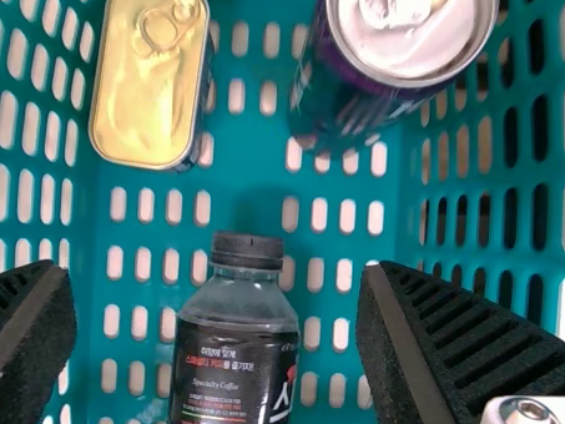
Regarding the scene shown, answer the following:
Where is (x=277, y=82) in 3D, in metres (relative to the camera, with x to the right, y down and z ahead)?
(-0.004, -0.082, 0.314)

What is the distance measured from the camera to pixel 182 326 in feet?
0.80

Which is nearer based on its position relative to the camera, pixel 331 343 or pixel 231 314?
pixel 231 314

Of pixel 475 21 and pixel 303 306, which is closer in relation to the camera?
pixel 475 21

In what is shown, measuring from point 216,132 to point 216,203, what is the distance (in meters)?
0.04

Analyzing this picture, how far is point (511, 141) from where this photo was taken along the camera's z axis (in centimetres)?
20.8

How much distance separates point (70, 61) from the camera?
0.27m

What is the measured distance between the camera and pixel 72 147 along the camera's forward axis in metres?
0.28

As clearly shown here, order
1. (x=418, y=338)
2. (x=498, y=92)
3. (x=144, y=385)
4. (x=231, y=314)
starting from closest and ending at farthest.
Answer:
(x=418, y=338) → (x=498, y=92) → (x=231, y=314) → (x=144, y=385)

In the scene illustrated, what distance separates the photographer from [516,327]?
3.65 inches

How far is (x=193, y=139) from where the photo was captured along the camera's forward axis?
26.4cm

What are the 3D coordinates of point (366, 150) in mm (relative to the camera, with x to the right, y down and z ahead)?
(53, -39, 316)

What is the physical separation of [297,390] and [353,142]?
16.1cm

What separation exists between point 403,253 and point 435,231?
0.127 ft

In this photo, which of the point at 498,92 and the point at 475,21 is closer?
the point at 475,21

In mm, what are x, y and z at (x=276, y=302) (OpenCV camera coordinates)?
(-3, 47, 253)

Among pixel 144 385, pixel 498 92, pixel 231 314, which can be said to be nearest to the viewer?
pixel 498 92

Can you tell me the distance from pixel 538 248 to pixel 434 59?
8.2cm

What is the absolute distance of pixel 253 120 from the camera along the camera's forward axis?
1.024 feet

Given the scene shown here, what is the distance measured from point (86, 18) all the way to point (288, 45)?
12.4 centimetres

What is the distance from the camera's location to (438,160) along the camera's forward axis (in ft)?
0.88

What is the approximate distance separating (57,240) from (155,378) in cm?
10.8

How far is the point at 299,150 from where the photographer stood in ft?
1.03
